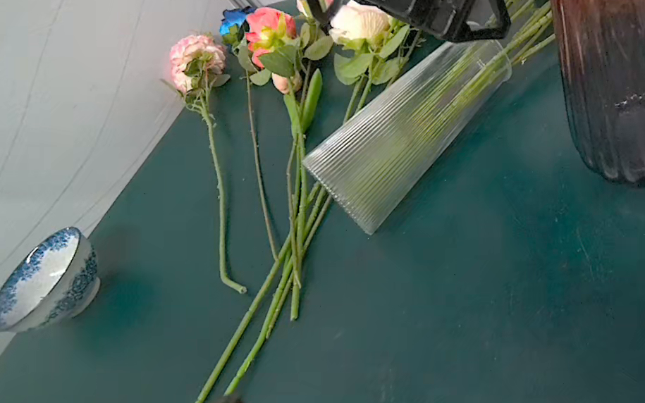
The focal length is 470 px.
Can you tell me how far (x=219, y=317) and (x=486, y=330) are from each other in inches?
11.32

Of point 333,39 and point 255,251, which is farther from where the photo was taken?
point 333,39

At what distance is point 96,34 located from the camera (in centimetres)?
85.2

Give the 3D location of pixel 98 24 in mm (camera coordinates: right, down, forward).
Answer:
(-329, -261, 853)

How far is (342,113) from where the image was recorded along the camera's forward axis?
59.5 centimetres

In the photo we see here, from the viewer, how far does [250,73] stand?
0.786 metres

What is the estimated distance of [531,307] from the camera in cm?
31.6

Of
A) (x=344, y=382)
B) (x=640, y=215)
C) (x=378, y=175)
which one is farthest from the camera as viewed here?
(x=378, y=175)

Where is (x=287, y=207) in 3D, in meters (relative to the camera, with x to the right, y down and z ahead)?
(-0.032, 0.004, 0.559)

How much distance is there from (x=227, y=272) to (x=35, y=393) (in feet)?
0.833

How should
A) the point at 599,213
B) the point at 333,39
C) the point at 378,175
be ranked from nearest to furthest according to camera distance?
the point at 599,213 → the point at 378,175 → the point at 333,39

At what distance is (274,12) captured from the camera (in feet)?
2.492

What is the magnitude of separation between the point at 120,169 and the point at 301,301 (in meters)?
0.523

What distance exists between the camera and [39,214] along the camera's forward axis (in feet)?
2.695

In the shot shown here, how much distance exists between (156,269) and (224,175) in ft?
0.416

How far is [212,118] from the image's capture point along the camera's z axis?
79.8 centimetres

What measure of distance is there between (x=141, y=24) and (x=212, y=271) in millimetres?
500

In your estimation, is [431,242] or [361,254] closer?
[431,242]

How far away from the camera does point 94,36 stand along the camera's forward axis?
0.853m

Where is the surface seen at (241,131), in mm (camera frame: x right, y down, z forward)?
(-104, -95, 724)

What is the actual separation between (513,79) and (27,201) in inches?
27.20

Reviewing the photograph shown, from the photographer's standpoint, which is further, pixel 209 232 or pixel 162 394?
pixel 209 232

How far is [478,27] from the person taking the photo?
0.346 m
